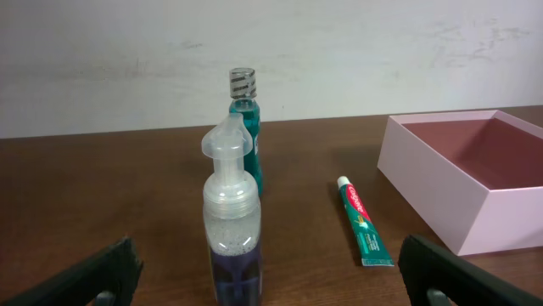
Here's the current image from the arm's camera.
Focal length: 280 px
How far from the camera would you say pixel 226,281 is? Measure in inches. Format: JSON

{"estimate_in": 8.5}

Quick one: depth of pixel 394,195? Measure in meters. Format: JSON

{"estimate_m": 0.396}

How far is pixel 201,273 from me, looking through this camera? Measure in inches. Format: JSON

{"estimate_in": 11.3}

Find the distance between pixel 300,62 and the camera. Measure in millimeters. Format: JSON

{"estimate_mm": 586}

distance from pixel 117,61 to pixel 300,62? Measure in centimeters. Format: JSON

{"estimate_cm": 36.6}

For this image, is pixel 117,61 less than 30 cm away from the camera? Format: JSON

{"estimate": false}

